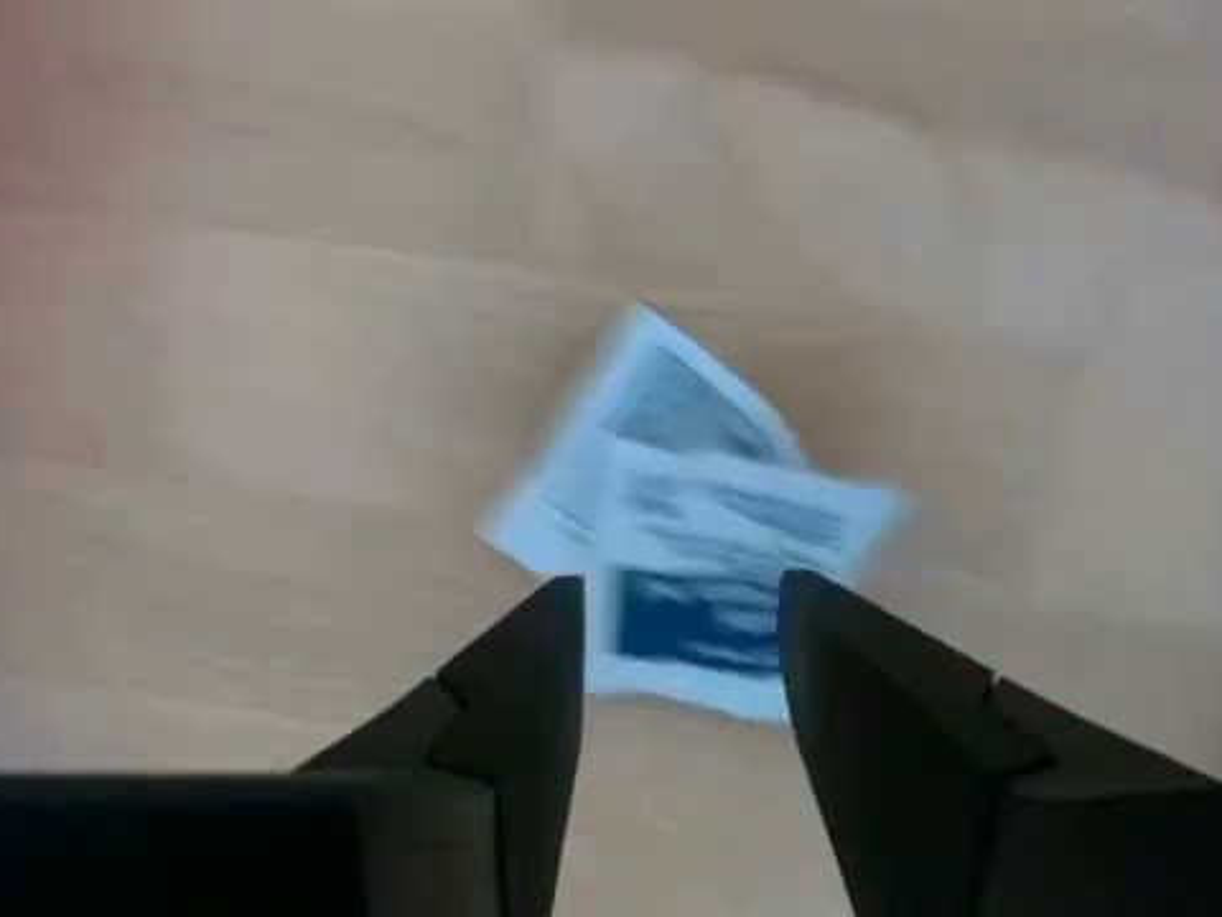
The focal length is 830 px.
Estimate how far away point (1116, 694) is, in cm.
14.9
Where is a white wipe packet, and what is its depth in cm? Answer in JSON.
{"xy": [716, 520], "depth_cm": 13.4}
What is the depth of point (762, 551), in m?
0.135
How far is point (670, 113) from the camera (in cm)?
13.2
